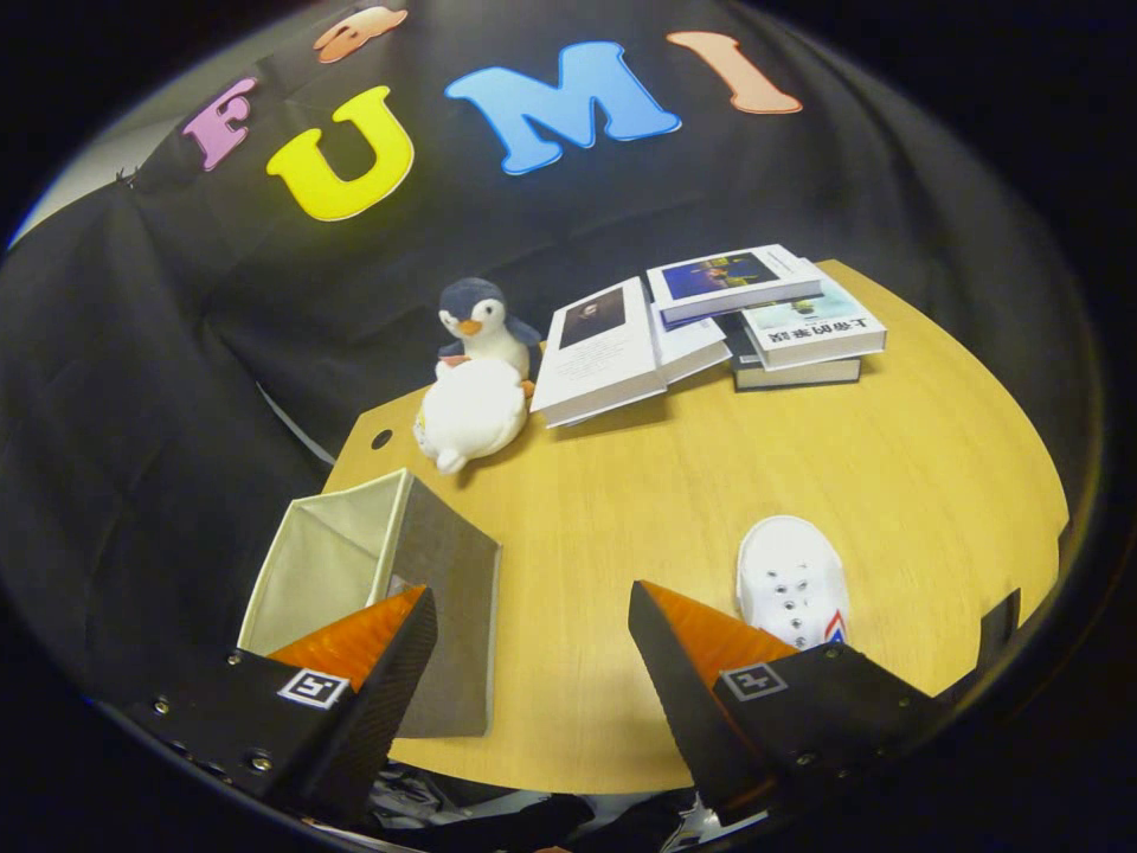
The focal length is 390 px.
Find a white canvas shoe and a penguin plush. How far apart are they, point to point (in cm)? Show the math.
White canvas shoe: at (790, 578), depth ~ 22.5 cm
Penguin plush: at (490, 333), depth ~ 56.9 cm
Difference in the image plane ~ 39.7 cm
Depth difference = 56.9 - 22.5 = 34.4 cm
Straight-line distance = sqrt(difference in the image plane**2 + depth difference**2) = sqrt(39.7**2 + 34.4**2) = 52.5 cm
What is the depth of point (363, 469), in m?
0.728
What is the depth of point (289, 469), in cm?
97.8
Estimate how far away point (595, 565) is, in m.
0.371
